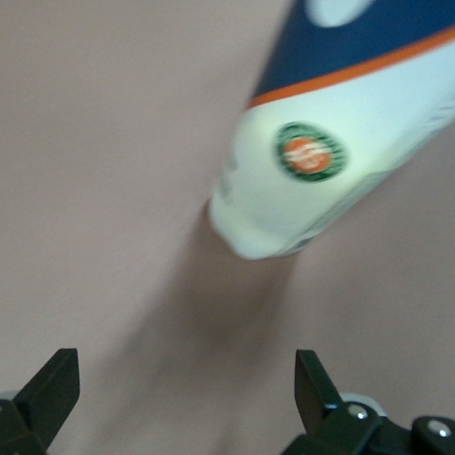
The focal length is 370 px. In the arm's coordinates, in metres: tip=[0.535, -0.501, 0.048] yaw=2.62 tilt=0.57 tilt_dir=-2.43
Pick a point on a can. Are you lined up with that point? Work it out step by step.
Can: at (330, 162)
Spot straight below the gripper: (174, 378)
Offset right in the picture ~ 0.045 m
Offset up in the picture ~ 0.068 m
Picture right, in the arm's axes = (cos(yaw), sin(yaw)) = (cos(2.62), sin(2.62)) = (-0.867, 0.498)
Picture up, in the arm's axes = (-sin(yaw), cos(yaw)) = (-0.498, -0.867)
Move = offset right * picture right + offset up * picture up = 0.045 * (-0.867, 0.498) + 0.068 * (-0.498, -0.867) = (-0.073, -0.037) m
New position = tip + move = (0.535, -0.501) + (-0.073, -0.037) = (0.462, -0.538) m
Distance to move = sqrt((-0.073)**2 + (-0.037)**2) = 0.082 m
Lined up (within 0.02 m)? 0.082 >= 0.02, so no
